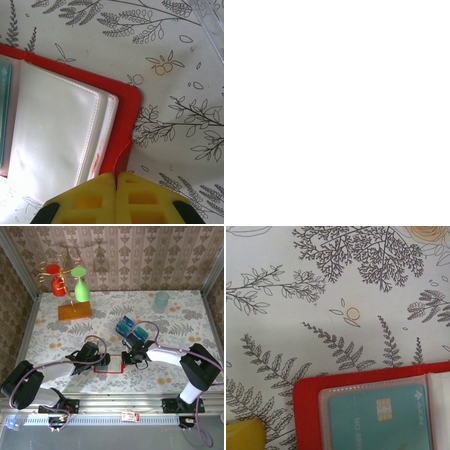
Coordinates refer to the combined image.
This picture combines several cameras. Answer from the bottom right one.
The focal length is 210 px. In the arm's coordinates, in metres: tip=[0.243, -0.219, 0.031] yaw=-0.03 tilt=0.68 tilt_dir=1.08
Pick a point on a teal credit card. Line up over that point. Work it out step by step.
Teal credit card: pixel (382, 435)
Going straight down, the gripper lands at: (361, 424)
Gap right in the image ≈ 0.010 m
Gap up in the image ≈ -0.007 m
Image right, in the arm's axes = (cos(yaw), sin(yaw)) = (cos(-0.03), sin(-0.03)) = (1.000, -0.030)
Image up, in the arm's axes = (-sin(yaw), cos(yaw)) = (0.030, 1.000)
Move = gap right * image right + gap up * image up = 0.010 * (1.000, -0.030) + (-0.007) * (0.030, 1.000) = (0.010, -0.007) m
Goal = tip + move = (0.243, -0.219) + (0.010, -0.007) = (0.253, -0.226) m
Distance to move = sqrt(0.010^2 + (-0.007)^2) = 0.012 m
Lined up already (within 0.02 m)? 0.012 < 0.02, so yes
